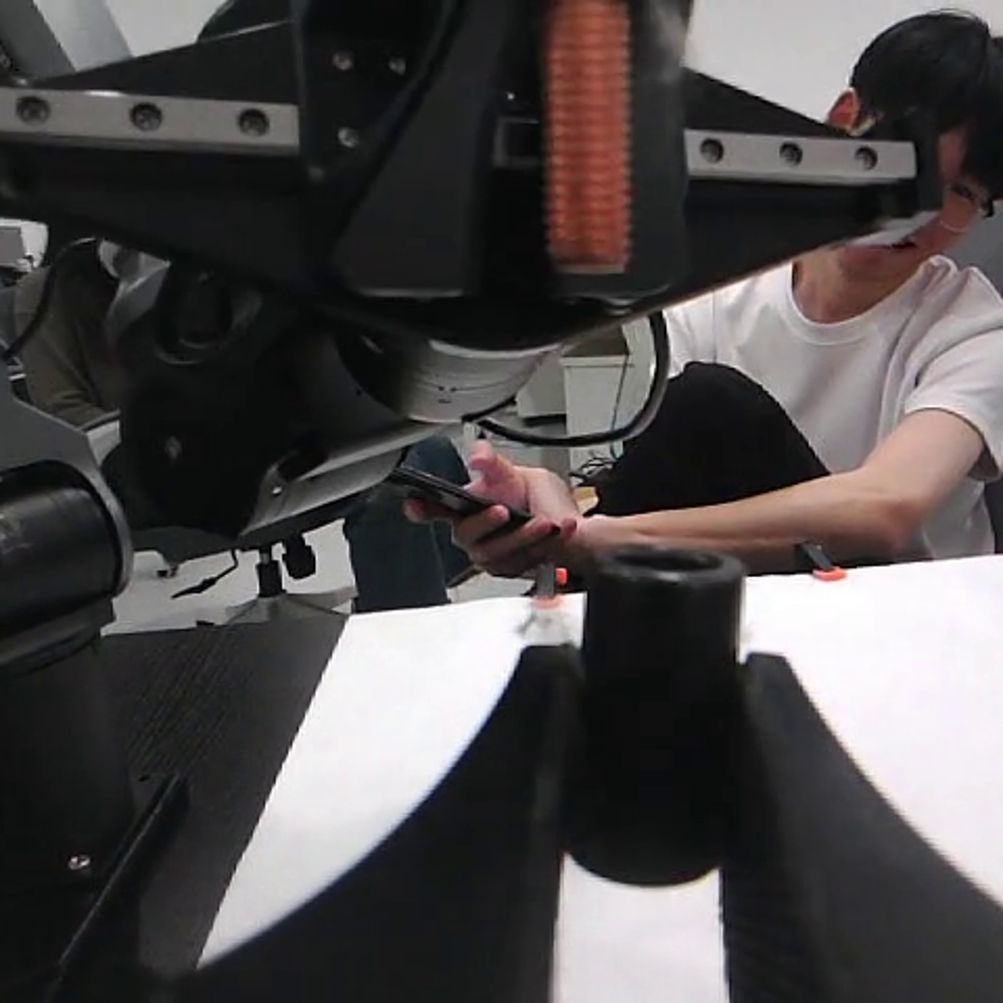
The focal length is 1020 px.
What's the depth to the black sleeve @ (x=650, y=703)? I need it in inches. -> 4.0 in
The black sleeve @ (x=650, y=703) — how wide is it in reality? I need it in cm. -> 1.5 cm
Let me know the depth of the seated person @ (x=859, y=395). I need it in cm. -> 95.6 cm
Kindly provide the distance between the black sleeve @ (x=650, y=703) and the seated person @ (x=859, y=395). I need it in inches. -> 34.7 in
